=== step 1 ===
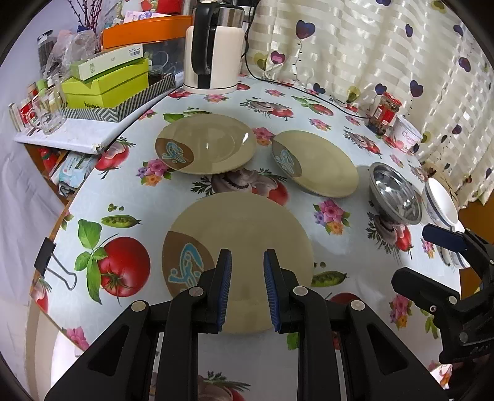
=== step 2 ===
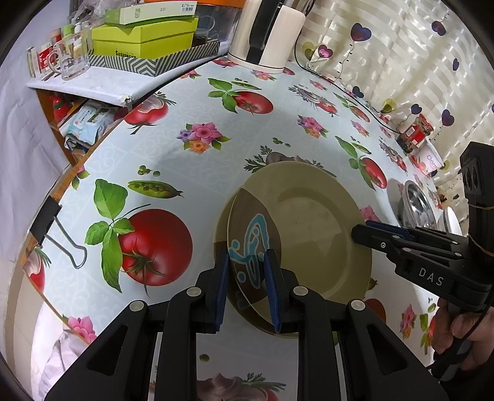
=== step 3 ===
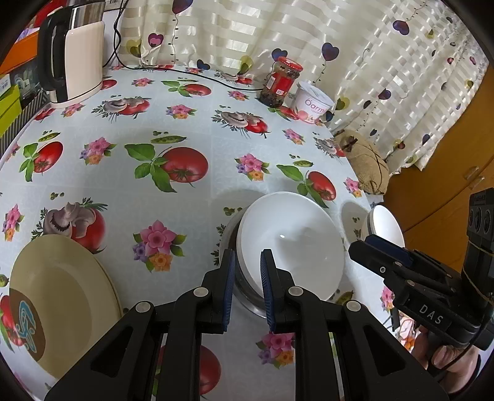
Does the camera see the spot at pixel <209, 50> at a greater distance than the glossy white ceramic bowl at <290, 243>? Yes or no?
yes
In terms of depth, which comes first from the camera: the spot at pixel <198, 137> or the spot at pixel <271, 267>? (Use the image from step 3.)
The spot at pixel <271, 267> is nearer the lens.
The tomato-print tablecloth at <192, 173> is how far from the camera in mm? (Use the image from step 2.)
It's roughly 183 mm from the lens.
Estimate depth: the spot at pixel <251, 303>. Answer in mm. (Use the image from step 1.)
158 mm from the camera.
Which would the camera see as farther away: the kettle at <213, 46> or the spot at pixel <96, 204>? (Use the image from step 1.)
The kettle at <213, 46> lies farther out.
